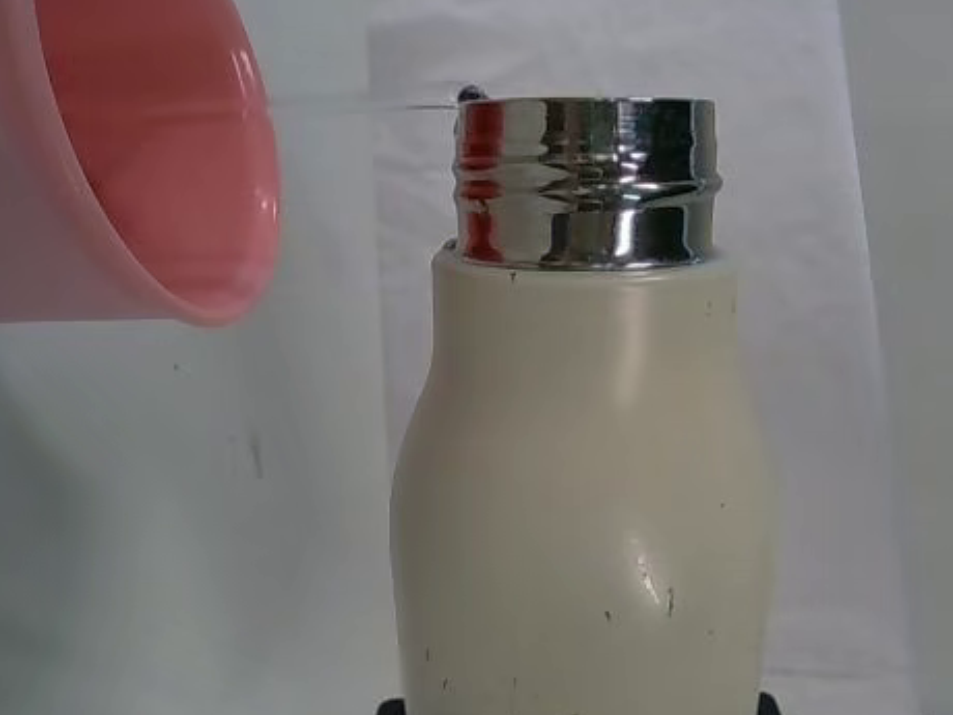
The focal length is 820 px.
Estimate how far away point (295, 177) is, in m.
0.372
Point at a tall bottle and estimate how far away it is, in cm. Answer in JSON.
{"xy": [583, 508], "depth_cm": 11.5}
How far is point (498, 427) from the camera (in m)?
0.116
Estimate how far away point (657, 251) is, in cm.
11.3
